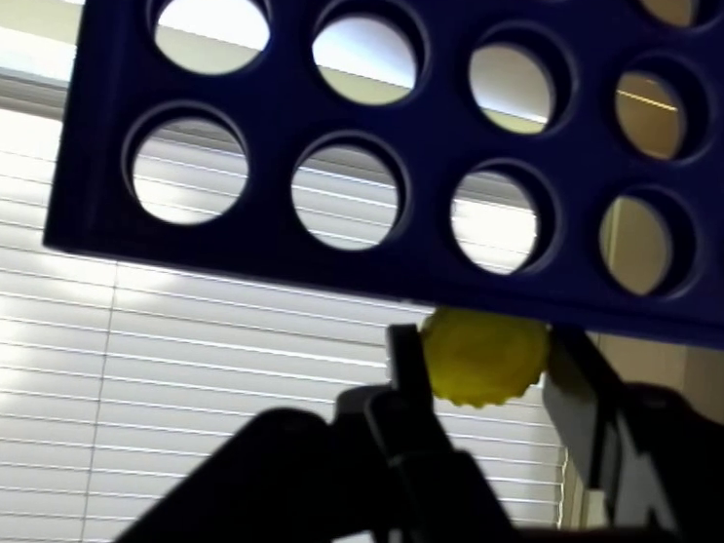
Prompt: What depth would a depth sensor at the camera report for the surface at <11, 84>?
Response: ~0.662 meters

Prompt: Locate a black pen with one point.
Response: not found

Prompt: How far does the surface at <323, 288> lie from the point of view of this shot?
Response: ~0.156 meters

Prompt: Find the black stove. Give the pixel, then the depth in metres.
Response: not in this picture

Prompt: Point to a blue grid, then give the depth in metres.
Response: <429, 139>, 0.158 meters

